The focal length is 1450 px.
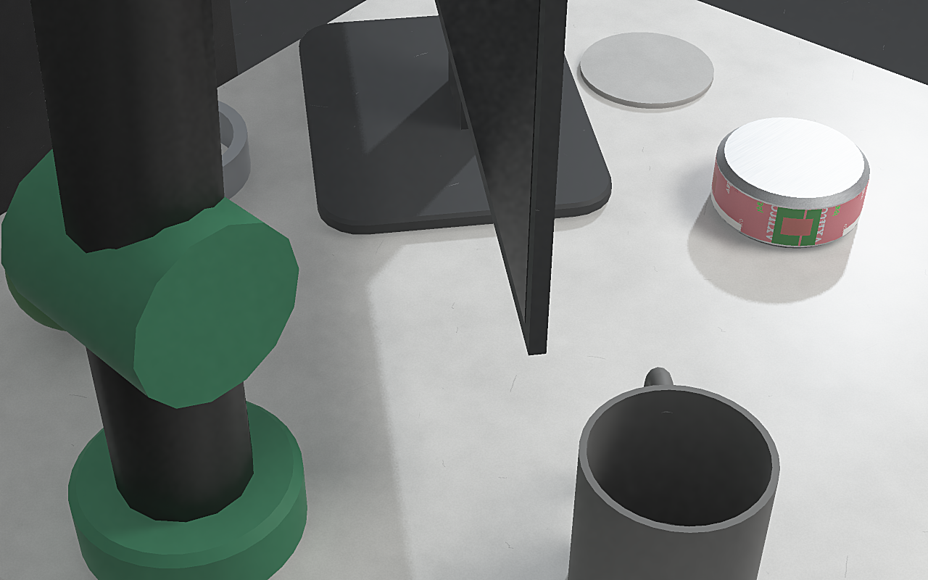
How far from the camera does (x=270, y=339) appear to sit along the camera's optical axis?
1.849 feet

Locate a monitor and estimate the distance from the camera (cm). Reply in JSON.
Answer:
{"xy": [422, 142], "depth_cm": 86.3}

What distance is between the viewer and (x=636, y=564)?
55.8 cm

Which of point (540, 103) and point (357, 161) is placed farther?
point (357, 161)

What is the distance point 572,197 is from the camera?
82.3 centimetres

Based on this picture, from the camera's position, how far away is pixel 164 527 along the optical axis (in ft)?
1.99

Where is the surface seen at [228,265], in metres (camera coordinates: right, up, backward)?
(-0.085, 0.009, -0.525)

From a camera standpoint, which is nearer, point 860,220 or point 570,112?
point 860,220

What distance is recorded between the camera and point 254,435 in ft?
2.12

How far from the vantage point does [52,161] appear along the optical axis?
0.55 metres

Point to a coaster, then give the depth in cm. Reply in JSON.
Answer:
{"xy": [647, 70], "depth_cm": 93.6}

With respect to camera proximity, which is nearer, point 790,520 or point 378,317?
point 790,520

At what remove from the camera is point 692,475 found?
62.6cm

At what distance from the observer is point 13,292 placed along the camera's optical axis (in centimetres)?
72.1

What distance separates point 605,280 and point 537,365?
0.255 feet

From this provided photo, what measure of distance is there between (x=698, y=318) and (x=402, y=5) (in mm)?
363

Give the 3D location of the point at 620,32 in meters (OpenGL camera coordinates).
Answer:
(0.105, 0.174, -0.980)

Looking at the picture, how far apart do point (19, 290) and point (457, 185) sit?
0.32 meters

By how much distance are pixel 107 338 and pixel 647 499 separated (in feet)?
0.83
